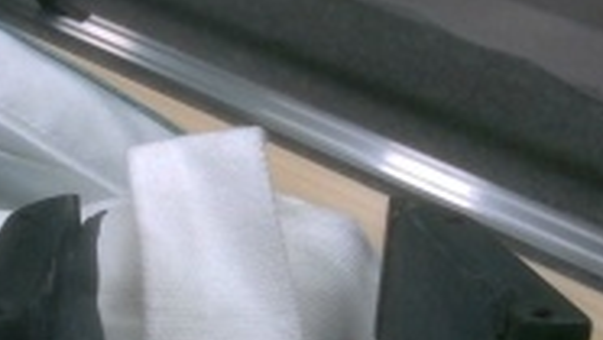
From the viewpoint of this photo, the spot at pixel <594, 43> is 1.6 meters away.
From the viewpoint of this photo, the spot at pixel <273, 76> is 1.4 meters away.
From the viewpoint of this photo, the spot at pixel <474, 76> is 1.5 meters away.
